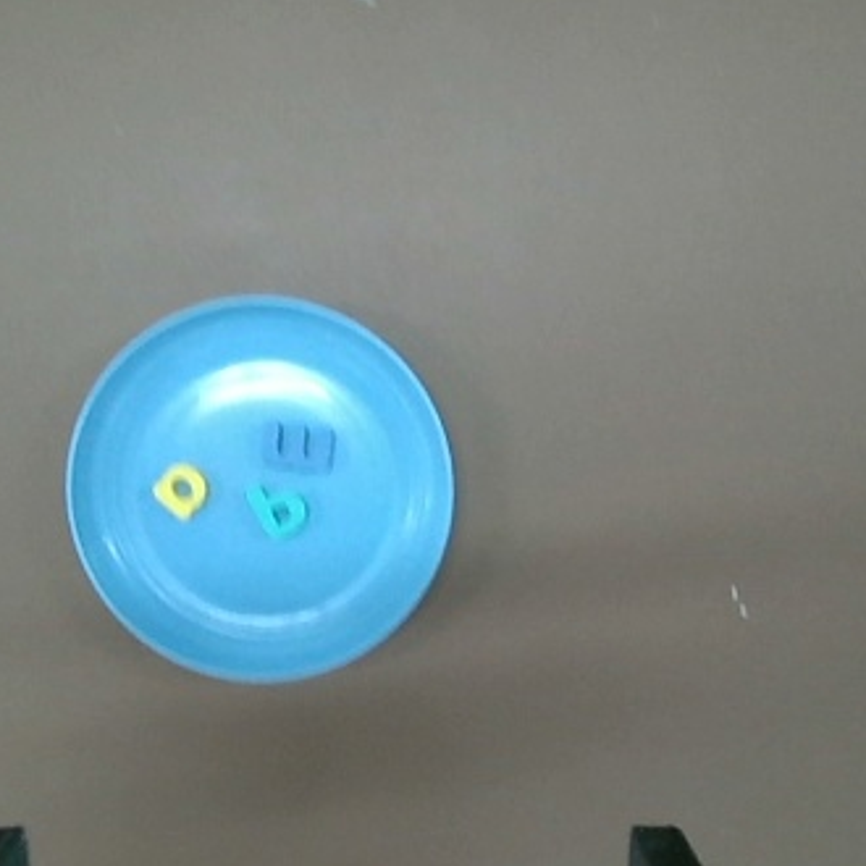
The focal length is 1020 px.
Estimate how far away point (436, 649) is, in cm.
55.8
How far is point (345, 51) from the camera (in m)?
0.525
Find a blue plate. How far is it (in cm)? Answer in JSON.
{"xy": [258, 460], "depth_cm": 53.7}
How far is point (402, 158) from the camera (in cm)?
53.2
